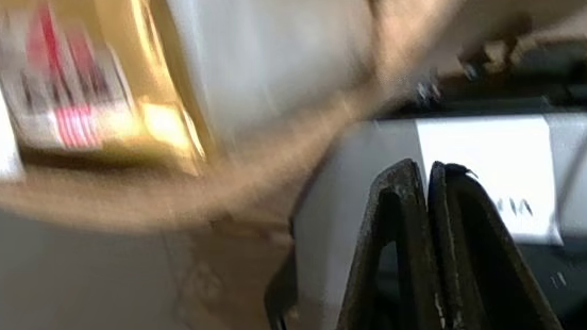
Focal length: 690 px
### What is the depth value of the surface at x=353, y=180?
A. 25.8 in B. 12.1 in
A

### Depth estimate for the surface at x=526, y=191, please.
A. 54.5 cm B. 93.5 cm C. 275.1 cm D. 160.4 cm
A

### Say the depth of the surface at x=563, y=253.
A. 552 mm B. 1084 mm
A

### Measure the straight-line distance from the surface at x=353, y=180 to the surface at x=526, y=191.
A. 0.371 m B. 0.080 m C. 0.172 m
C

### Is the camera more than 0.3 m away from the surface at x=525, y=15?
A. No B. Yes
B

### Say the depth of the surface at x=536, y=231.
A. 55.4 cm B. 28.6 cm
A

